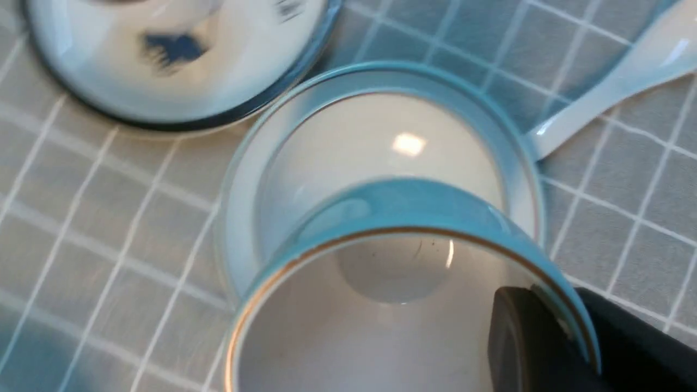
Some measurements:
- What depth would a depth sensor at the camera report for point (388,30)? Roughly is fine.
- Looking through the camera, point (388,30) is about 29 cm away.
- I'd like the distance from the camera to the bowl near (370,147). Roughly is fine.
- The camera is separated from the bowl near (370,147) by 28 cm.
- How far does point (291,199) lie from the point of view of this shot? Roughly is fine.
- The z-distance from the camera to point (291,199) is 28 cm.
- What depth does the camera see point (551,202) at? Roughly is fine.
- The distance between the lens and point (551,202) is 29 cm.
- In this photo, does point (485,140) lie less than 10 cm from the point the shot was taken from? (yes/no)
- No
